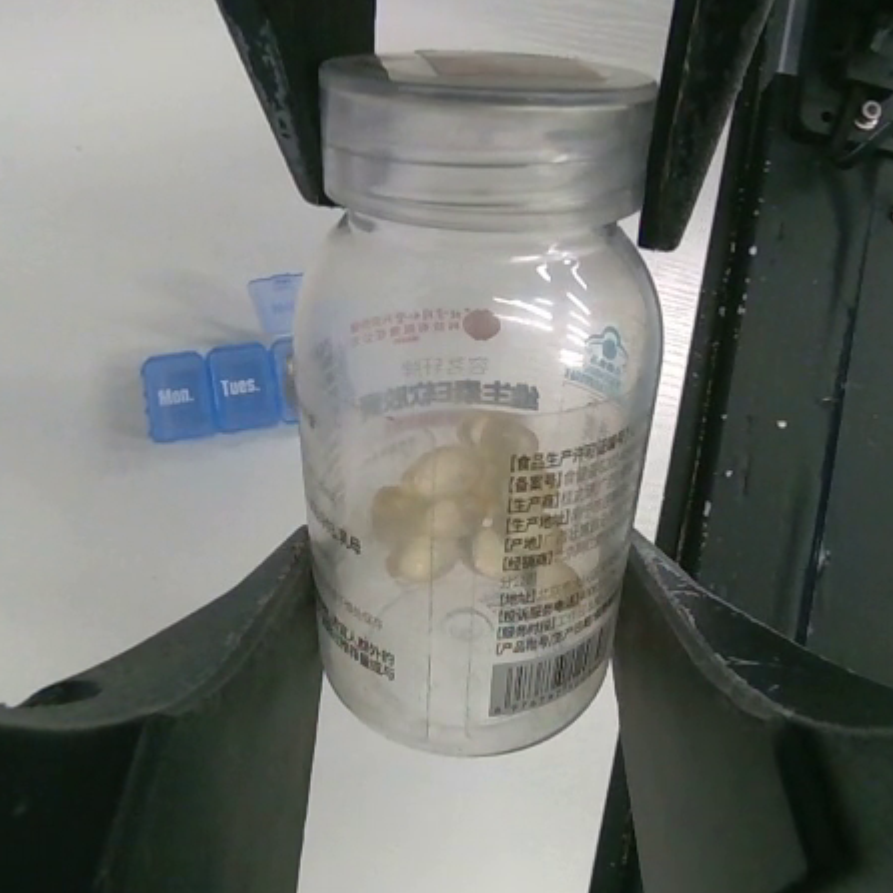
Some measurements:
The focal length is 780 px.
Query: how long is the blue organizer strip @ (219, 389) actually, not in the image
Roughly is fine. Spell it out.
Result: four centimetres
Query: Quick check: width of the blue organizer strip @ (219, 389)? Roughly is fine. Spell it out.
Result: three centimetres
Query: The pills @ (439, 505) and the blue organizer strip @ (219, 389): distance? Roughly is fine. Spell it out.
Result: twenty-eight centimetres
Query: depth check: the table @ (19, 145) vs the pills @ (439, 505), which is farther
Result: the table
